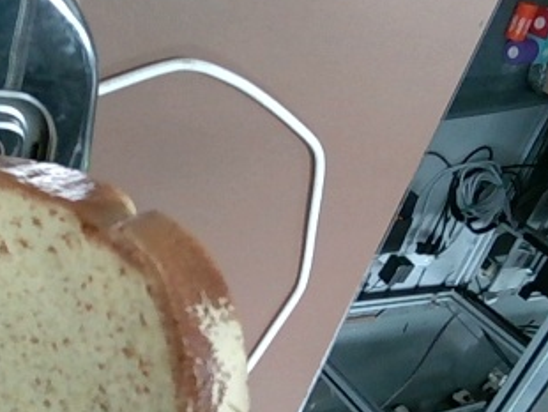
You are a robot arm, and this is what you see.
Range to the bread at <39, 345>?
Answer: The bread at <39, 345> sits about 15.4 centimetres away.
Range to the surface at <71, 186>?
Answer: The surface at <71, 186> sits about 15.2 centimetres away.
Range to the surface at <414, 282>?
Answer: The surface at <414, 282> sits about 207.3 centimetres away.
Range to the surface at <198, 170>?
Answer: The surface at <198, 170> sits about 49.2 centimetres away.
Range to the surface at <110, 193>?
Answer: The surface at <110, 193> sits about 15.1 centimetres away.
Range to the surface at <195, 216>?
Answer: The surface at <195, 216> sits about 51.3 centimetres away.
